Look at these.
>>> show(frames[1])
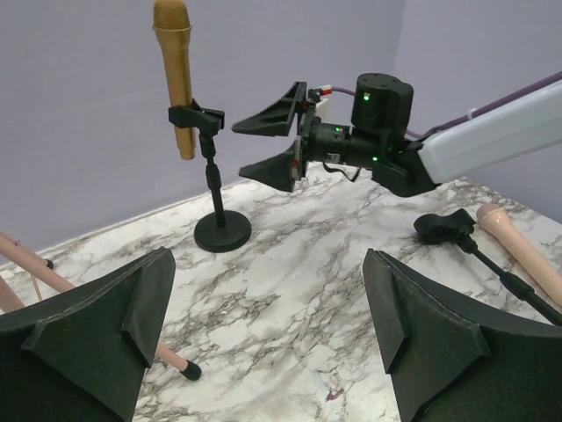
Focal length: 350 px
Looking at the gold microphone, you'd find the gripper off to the right in this shot.
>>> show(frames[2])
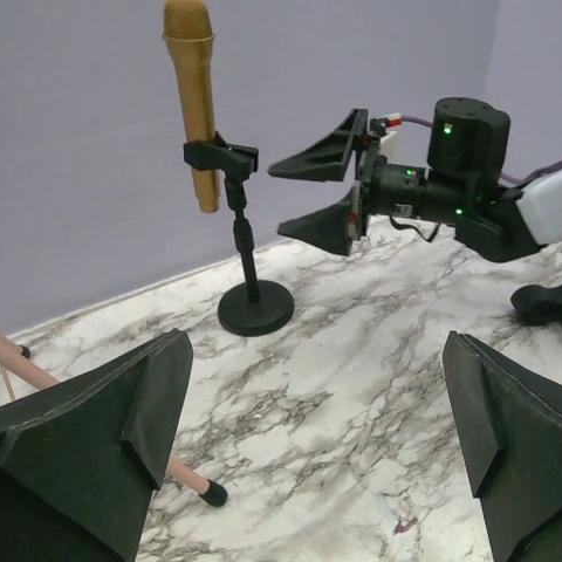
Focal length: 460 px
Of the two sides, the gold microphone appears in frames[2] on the left.
